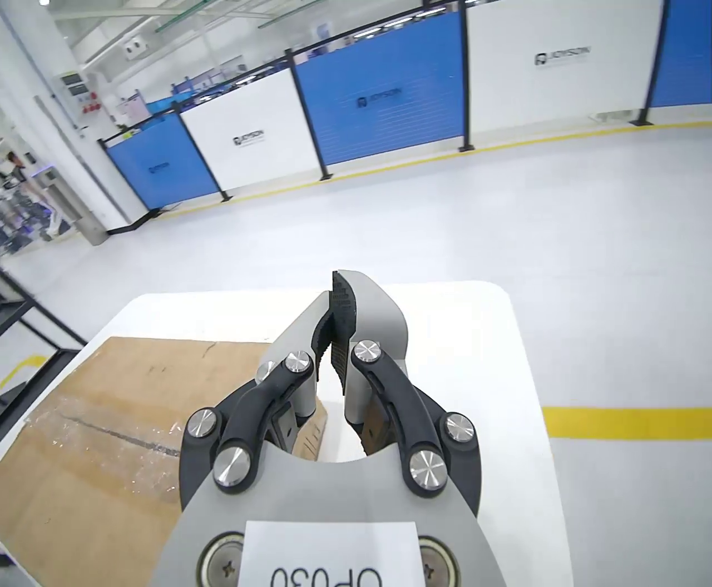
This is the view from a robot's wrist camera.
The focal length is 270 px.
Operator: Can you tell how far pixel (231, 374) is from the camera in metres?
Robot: The z-distance from the camera to pixel (231, 374) is 0.28m.
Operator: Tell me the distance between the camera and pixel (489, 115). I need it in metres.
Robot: The z-distance from the camera to pixel (489, 115) is 2.24m.
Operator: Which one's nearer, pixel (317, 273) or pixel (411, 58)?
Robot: Of pixel (317, 273) and pixel (411, 58), the one in front from the camera's view is pixel (317, 273).
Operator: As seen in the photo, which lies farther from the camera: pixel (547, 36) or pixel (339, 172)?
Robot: Comparing pixel (339, 172) and pixel (547, 36), the more distant object is pixel (339, 172).
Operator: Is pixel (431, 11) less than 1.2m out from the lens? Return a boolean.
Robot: False
